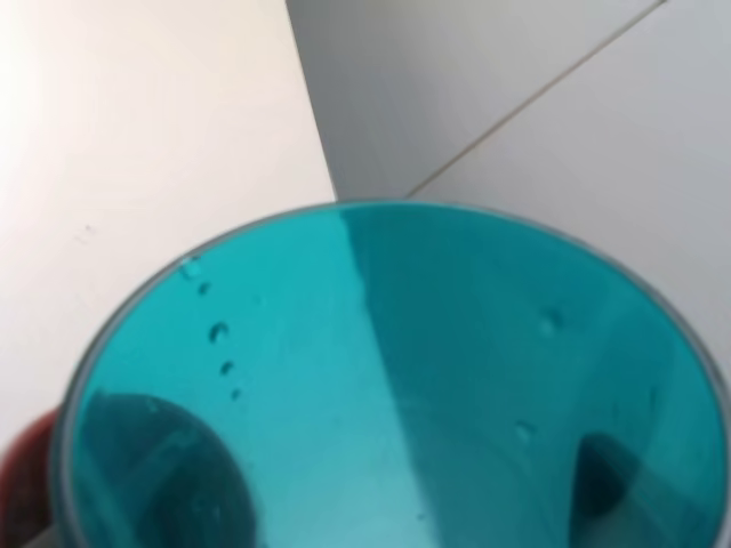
Question: State how much farther from the camera point x=339, y=71 is than point x=139, y=274. Measure in centimetres.
Answer: approx. 28.9 centimetres

Question: State how much farther from the camera point x=454, y=35 is than point x=129, y=281. Measure in centimetres.
Answer: approx. 20.8 centimetres

Question: State how much farther from the camera point x=572, y=65 is than point x=146, y=254. Measure in centimetres.
Answer: approx. 12.4 centimetres

Question: Give me the depth of point x=83, y=79. Measure in centimetres.
Answer: approx. 37.3 centimetres

